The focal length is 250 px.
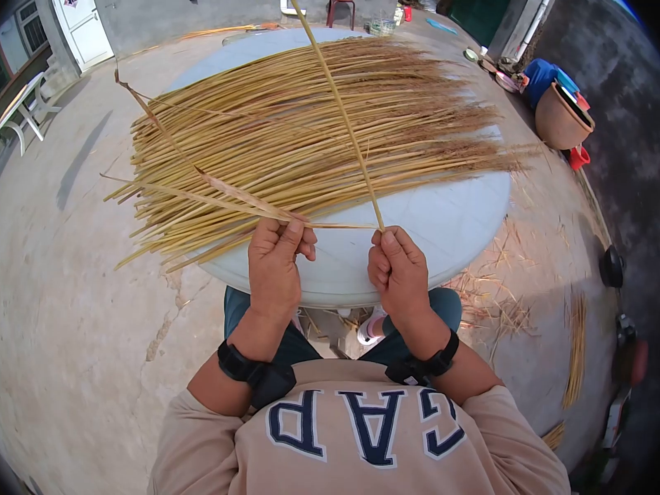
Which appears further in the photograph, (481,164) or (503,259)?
(503,259)

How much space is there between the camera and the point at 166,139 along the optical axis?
0.371 meters

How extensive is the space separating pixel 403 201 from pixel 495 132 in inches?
14.85

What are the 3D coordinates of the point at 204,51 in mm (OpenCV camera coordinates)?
(-1056, -1690, 1485)

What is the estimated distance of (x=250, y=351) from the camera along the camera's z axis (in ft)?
0.844

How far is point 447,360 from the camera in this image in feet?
0.950

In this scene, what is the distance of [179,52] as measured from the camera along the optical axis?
147.0 cm

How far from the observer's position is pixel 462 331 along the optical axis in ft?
3.437

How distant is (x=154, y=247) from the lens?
0.322 metres

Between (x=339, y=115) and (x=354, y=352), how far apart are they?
854 millimetres

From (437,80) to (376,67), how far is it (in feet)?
0.610

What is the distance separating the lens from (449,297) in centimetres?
61.1

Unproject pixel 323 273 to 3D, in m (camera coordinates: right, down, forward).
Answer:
(-0.009, 0.036, 0.348)

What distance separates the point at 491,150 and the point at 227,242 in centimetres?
56.2

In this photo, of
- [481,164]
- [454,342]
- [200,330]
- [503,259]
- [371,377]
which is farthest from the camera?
[503,259]

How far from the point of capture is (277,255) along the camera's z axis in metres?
0.252

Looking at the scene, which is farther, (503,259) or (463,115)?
(503,259)

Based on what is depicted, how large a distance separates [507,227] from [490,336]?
2.200ft

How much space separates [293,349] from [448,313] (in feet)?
1.317

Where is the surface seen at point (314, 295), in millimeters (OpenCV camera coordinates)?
(-21, 66, 343)

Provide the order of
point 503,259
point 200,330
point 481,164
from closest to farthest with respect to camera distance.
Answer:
point 481,164
point 200,330
point 503,259

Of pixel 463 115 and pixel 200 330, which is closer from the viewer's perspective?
pixel 463 115

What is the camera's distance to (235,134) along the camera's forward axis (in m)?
0.398
